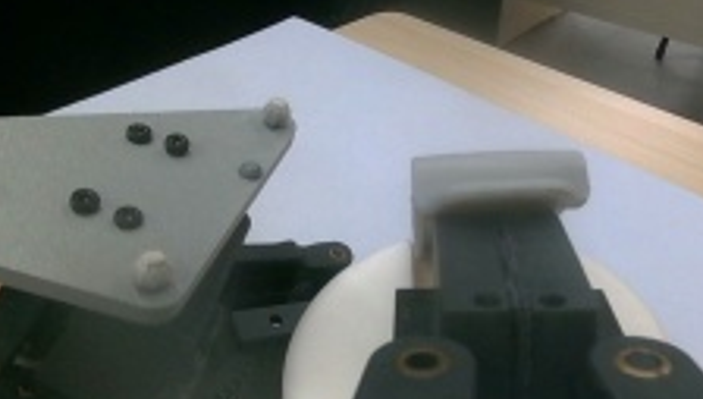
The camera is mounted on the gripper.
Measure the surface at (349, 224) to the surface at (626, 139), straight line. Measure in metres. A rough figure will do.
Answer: 0.20 meters
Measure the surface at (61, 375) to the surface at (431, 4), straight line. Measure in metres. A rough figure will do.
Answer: 1.15 meters
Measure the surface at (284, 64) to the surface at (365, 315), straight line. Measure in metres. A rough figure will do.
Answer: 0.38 meters
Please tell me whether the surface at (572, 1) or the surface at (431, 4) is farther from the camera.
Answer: The surface at (572, 1)
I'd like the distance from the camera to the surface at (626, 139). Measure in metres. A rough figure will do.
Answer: 0.43 meters
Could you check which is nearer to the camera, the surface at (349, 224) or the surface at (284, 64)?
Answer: The surface at (349, 224)
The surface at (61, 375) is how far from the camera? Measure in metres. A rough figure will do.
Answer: 0.14 meters
